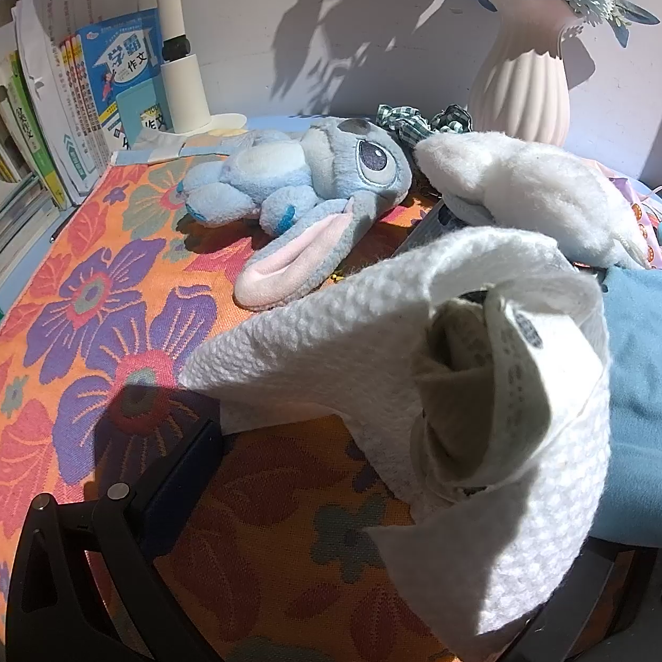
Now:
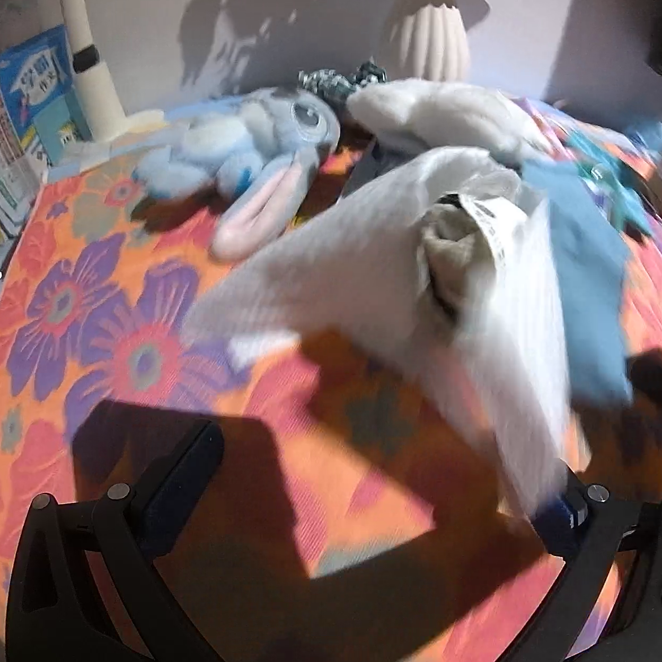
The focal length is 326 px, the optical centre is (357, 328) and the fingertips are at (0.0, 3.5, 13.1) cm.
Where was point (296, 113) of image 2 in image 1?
[360, 152]
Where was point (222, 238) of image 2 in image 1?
[245, 280]
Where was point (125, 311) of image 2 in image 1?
[141, 326]
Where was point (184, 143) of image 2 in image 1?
[235, 162]
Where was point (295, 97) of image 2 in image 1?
[365, 133]
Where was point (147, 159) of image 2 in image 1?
[195, 170]
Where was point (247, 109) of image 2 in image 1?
[311, 138]
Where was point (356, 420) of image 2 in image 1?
[324, 532]
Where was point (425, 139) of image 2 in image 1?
[493, 215]
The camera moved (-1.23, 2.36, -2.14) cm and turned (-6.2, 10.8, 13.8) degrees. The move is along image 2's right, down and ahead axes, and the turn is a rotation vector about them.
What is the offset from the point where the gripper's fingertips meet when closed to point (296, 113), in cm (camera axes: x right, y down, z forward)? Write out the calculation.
Match in image 1: (360, 152)
Lens distortion: too large to triangulate
Depth: about 15.2 cm
Right of the camera: about -3.4 cm
Down from the camera: about -12.1 cm
From the fingertips = (right, down, depth) - fingertips = (-3.4, -12.1, 15.2) - (0.0, 3.5, 13.1) = (-3.4, -15.6, 2.1) cm
Between the fingers? no
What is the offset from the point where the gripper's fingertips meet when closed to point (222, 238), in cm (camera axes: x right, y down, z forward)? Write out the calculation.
Match in image 1: (245, 280)
Lens distortion: too large to triangulate
Depth: about 14.2 cm
Right of the camera: about -6.4 cm
Down from the camera: about -4.3 cm
From the fingertips = (right, down, depth) - fingertips = (-6.4, -4.3, 14.2) - (0.0, 3.5, 13.1) = (-6.4, -7.8, 1.1) cm
Between the fingers? no
